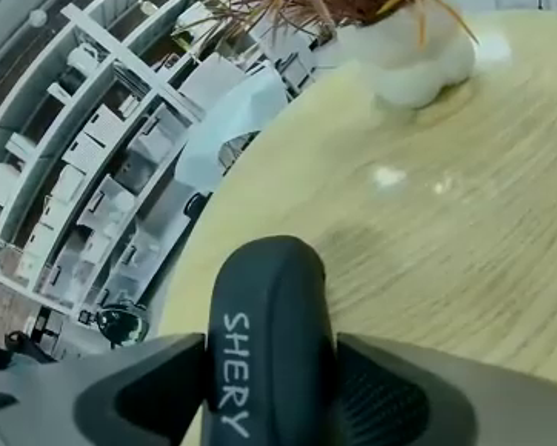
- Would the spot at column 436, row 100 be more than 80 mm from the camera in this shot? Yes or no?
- yes
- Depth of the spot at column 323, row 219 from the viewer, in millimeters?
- 180 mm
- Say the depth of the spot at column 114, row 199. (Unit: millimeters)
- 1475 mm
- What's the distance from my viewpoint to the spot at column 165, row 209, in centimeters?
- 214.6 cm
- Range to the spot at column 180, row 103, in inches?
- 63.8 in
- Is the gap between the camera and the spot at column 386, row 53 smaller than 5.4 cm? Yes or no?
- no
